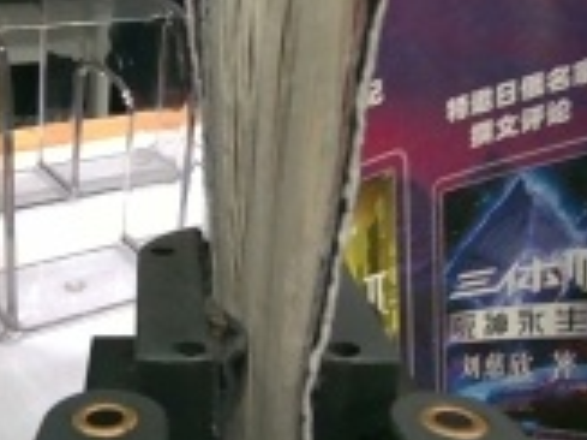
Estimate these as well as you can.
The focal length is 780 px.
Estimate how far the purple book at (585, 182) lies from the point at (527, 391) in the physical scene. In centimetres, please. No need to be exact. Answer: 5 cm
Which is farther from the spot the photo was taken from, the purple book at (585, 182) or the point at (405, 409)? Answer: the purple book at (585, 182)
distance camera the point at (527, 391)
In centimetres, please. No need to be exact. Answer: 18 cm
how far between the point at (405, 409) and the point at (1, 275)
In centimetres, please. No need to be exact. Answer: 27 cm
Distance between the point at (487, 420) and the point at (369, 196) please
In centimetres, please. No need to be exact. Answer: 9 cm
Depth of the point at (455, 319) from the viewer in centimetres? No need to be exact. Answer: 17 cm
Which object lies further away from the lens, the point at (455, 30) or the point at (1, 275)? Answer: the point at (1, 275)
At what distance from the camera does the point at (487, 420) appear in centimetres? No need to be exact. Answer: 8 cm
